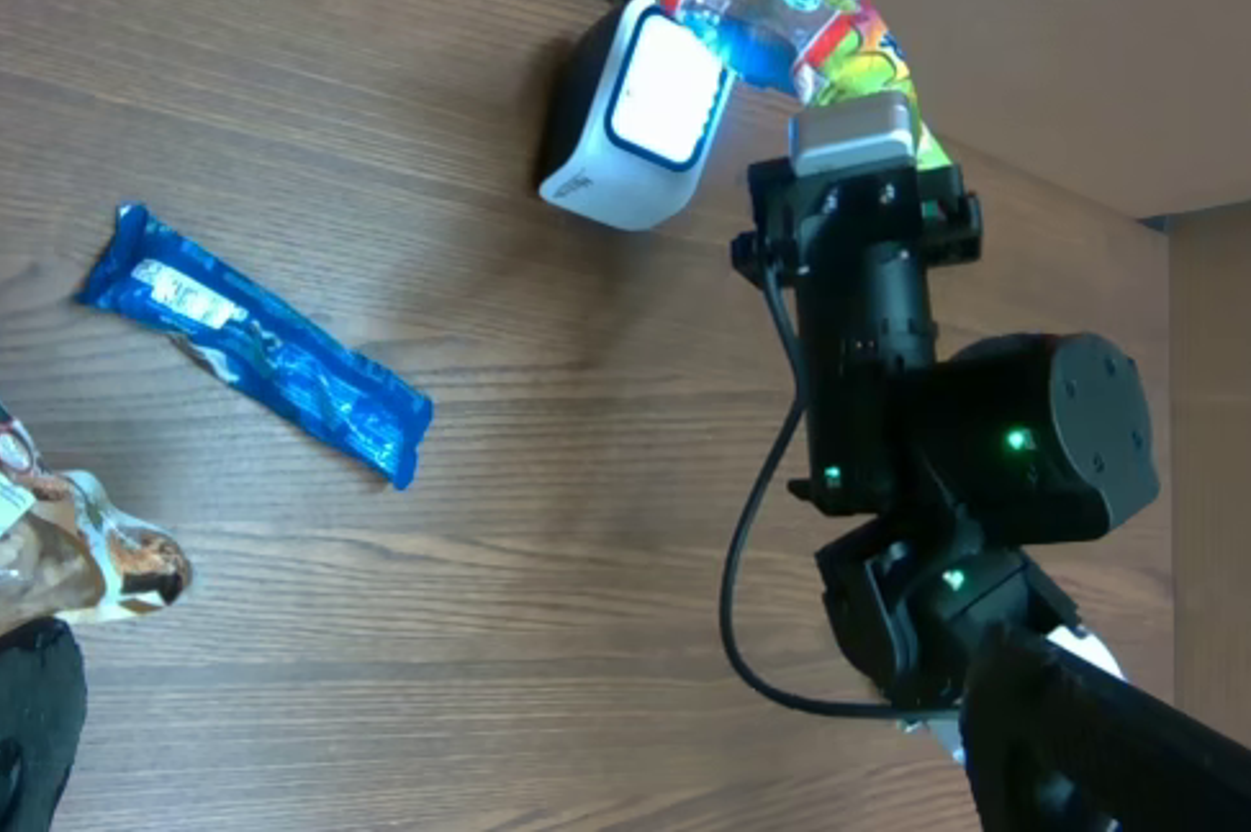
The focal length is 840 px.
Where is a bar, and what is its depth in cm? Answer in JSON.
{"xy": [255, 376], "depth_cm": 43.2}
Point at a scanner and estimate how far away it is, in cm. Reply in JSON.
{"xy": [633, 106], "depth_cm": 49.6}
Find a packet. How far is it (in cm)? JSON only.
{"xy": [800, 24], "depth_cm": 36.4}
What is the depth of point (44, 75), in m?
0.412
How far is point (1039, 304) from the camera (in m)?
0.815
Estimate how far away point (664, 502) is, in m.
0.577
